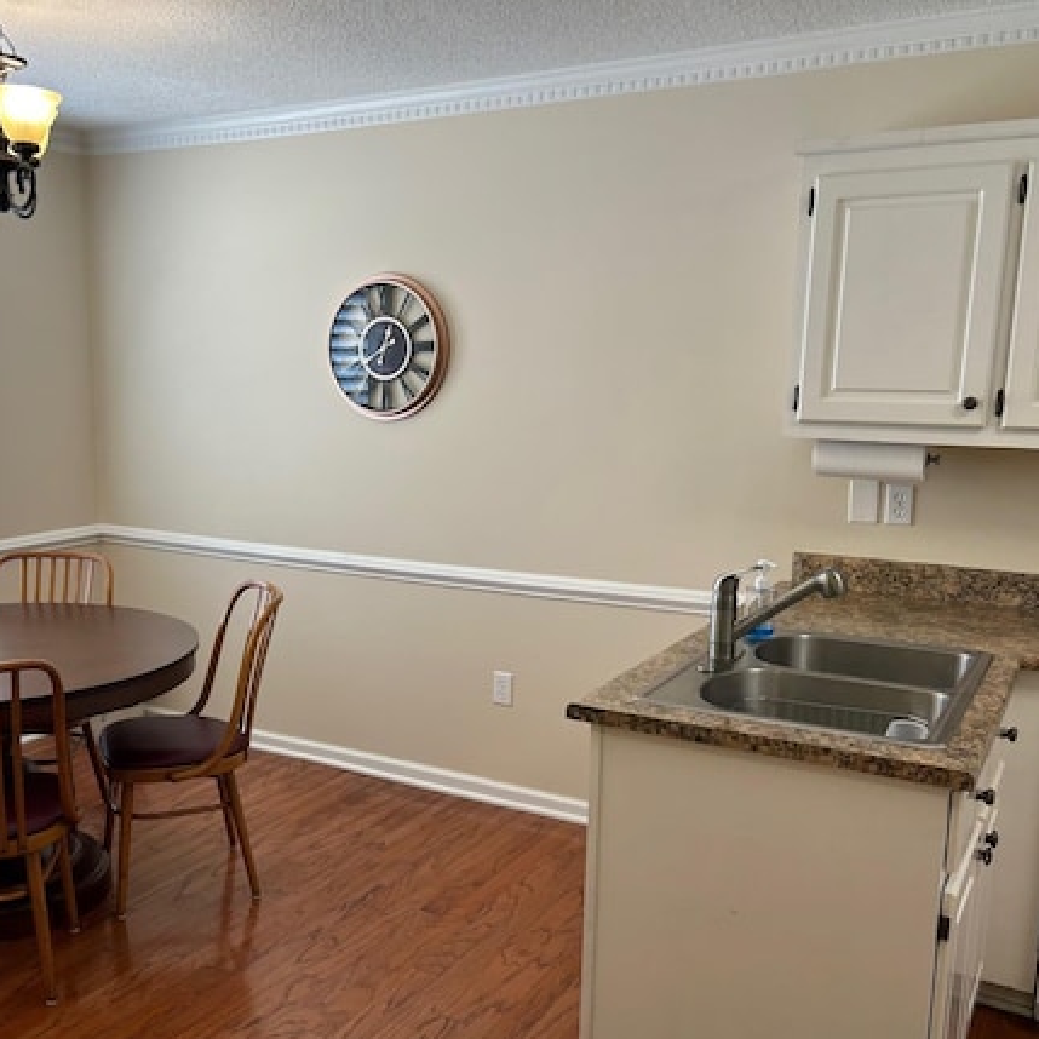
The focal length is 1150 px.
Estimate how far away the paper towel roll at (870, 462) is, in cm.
306.4
